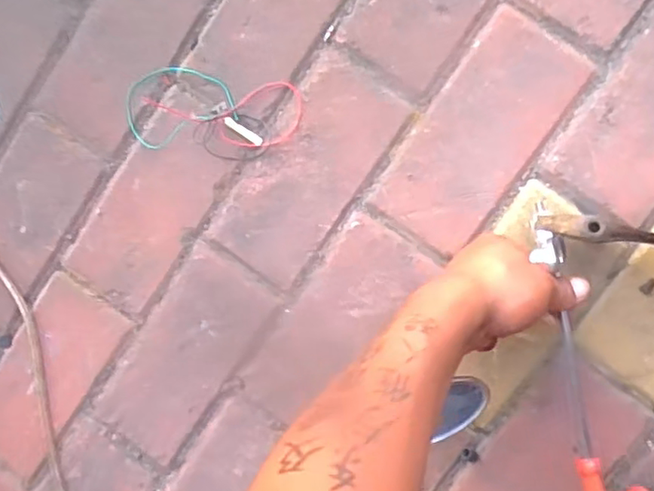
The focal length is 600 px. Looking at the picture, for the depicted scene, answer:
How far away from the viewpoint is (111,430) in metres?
0.559

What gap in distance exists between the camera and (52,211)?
0.554 m

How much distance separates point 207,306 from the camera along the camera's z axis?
1.737 ft

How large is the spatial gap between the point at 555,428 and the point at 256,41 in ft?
1.341

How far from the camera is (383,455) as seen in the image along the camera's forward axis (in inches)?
10.69

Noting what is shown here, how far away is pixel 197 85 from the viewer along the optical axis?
0.529 metres

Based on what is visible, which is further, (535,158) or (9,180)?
(9,180)

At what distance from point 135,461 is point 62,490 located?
80 millimetres

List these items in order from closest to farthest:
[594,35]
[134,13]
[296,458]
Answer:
[296,458]
[594,35]
[134,13]

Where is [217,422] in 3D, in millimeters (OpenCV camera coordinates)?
(-97, 157, 535)

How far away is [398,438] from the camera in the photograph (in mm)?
282

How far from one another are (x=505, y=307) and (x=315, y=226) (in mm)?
192

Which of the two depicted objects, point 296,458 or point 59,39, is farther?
point 59,39

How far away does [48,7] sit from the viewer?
543 millimetres

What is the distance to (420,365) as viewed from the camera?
12.33 inches

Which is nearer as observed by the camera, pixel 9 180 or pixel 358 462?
pixel 358 462

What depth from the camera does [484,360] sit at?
0.501 metres

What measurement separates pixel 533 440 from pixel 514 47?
320 mm

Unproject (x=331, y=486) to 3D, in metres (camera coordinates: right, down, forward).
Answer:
(0.002, 0.099, 0.248)

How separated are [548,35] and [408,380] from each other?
0.321 m

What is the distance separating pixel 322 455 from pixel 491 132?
12.69 inches

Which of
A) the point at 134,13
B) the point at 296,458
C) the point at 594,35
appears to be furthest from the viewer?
the point at 134,13

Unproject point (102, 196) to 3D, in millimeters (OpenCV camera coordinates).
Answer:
(-204, -44, 549)
